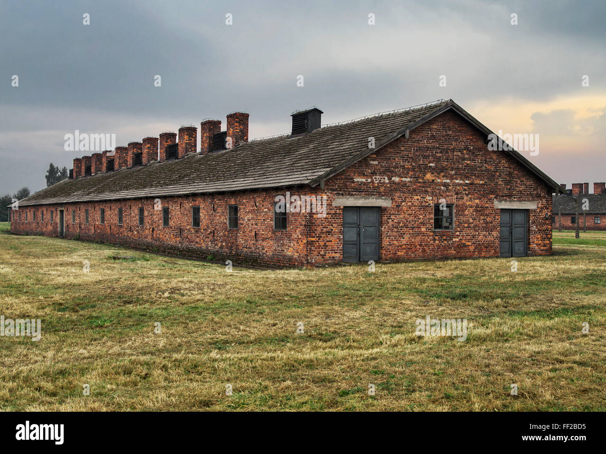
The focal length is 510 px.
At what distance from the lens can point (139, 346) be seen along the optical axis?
726 cm

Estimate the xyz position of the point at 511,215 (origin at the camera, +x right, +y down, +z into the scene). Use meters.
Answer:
(8.79, -0.47, 21.62)

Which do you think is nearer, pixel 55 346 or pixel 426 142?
pixel 55 346

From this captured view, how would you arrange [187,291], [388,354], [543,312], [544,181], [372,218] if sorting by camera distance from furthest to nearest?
[544,181]
[372,218]
[187,291]
[543,312]
[388,354]

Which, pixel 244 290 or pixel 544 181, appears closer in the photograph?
pixel 244 290

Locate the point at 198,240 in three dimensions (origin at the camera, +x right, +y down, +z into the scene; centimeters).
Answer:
(-479, 62, 2348)

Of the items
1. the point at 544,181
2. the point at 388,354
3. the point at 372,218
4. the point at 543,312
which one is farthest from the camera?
the point at 544,181

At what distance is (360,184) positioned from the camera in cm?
1802

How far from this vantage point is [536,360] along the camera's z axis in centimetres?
632

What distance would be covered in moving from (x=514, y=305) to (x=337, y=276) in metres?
5.14

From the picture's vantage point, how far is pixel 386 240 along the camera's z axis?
1861 cm

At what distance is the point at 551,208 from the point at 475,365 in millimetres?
18668

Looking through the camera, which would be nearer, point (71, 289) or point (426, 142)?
point (71, 289)

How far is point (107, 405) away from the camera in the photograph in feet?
16.1

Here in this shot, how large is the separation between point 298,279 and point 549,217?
1406 cm

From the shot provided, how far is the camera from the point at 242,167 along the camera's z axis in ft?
78.1

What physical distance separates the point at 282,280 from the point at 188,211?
12264 millimetres

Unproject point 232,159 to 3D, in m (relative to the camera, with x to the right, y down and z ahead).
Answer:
(-3.73, -3.57, 26.89)

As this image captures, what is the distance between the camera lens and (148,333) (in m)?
8.04

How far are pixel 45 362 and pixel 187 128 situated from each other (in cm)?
3059

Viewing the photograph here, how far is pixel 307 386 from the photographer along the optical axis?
17.8 ft

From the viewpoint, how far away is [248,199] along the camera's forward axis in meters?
20.2
